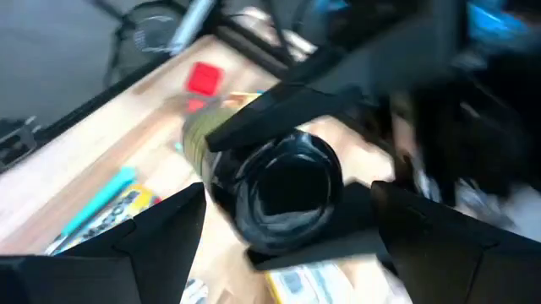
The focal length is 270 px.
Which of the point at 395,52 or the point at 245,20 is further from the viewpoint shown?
the point at 245,20

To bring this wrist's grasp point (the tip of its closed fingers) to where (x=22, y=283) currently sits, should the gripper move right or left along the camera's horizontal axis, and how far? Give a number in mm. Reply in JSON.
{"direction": "left", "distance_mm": 43}

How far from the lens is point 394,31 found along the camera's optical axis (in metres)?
0.08

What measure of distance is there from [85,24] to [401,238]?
195.2 cm

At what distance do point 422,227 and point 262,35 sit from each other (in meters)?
0.66

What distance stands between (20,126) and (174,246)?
0.38m

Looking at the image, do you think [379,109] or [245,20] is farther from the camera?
[245,20]

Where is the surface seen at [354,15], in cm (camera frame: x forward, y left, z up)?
(10.0, -3.1, 4.9)

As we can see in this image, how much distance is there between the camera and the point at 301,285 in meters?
0.36

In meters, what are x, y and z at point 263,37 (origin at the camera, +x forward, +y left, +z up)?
(0.658, 0.014, 0.270)

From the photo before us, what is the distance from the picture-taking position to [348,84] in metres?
0.09

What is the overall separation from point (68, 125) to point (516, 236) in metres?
0.50

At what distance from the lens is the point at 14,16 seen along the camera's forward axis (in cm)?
141.1

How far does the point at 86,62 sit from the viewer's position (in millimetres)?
1411

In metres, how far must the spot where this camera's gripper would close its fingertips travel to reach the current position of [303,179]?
0.01

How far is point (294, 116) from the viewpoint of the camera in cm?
8.8

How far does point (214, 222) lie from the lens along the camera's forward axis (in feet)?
1.33

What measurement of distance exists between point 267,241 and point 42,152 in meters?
0.42

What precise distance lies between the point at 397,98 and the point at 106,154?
0.41 meters

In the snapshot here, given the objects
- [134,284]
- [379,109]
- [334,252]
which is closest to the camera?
[134,284]

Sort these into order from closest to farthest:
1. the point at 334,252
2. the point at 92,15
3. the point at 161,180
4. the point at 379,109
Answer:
1. the point at 334,252
2. the point at 379,109
3. the point at 161,180
4. the point at 92,15

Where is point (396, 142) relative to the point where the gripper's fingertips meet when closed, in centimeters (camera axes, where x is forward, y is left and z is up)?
(1.2, -4.6, 2.2)

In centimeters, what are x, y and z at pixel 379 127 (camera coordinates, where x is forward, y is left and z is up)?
(13.3, -5.4, 1.1)

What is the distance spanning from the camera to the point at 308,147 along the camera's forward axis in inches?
3.76

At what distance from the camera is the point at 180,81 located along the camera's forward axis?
20.41 inches

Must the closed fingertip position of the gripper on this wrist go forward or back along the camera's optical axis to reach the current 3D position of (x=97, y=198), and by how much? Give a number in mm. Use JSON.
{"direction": "forward", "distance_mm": 247}

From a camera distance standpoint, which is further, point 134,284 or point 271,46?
point 271,46
